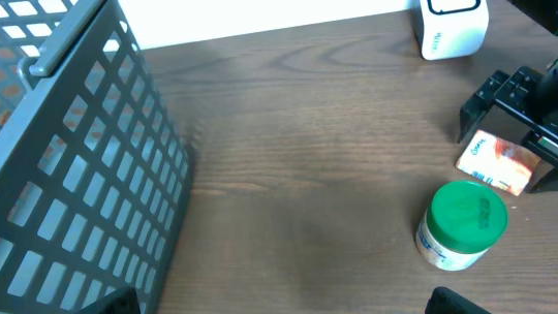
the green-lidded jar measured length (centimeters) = 9.8
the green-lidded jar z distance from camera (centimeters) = 29.6
